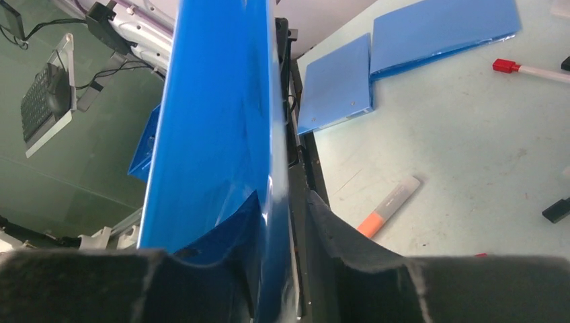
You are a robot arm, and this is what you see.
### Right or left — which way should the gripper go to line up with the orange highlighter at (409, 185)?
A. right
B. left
A. right

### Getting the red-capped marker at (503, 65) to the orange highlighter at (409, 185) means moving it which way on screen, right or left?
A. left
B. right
A. left

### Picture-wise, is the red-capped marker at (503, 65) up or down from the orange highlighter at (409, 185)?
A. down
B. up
B. up

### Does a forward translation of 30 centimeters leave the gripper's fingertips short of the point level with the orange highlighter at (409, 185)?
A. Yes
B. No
B. No

